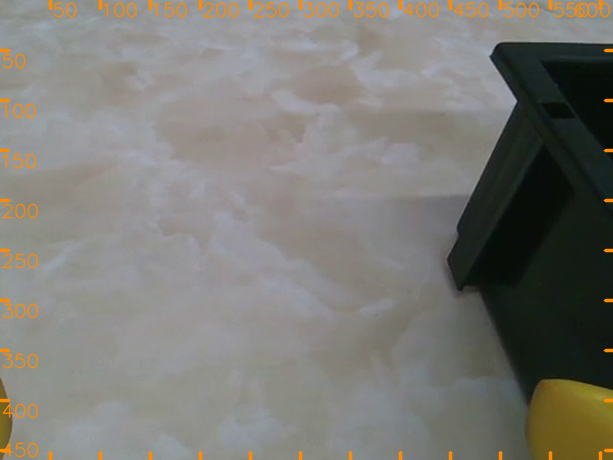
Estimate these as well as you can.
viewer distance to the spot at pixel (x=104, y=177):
21.7 cm.
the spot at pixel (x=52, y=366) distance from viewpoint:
16.2 cm.
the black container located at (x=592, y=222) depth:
13.3 cm.
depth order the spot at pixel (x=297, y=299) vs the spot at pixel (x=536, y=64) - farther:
The spot at pixel (x=297, y=299).
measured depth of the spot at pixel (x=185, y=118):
24.8 cm.
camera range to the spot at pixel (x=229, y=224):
20.8 cm.
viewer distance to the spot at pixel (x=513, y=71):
15.4 cm.
